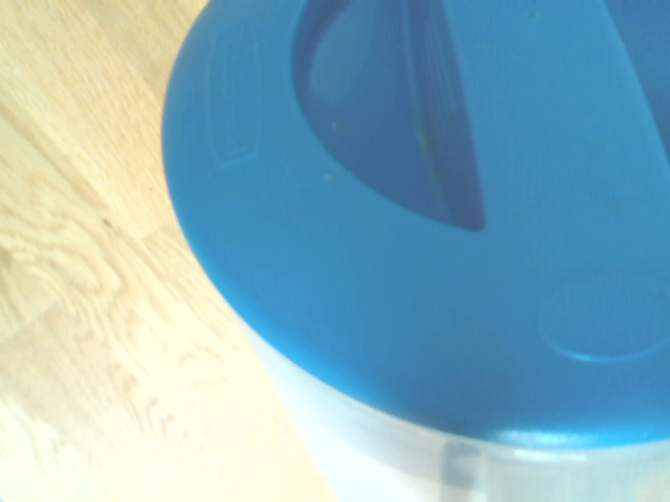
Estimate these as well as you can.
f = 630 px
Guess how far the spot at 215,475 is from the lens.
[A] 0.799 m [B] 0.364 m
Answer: [B] 0.364 m
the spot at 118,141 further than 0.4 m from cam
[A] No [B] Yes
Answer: [A] No
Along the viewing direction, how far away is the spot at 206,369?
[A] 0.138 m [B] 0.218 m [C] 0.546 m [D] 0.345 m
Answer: [D] 0.345 m
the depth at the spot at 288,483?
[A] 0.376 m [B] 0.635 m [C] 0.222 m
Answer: [A] 0.376 m
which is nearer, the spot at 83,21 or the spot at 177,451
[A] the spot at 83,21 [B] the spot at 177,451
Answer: [A] the spot at 83,21
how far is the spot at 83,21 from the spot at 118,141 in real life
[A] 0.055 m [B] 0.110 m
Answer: [A] 0.055 m
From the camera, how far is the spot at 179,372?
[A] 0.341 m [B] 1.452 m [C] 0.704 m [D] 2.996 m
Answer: [A] 0.341 m
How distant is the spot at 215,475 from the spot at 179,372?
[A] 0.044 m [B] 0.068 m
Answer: [B] 0.068 m
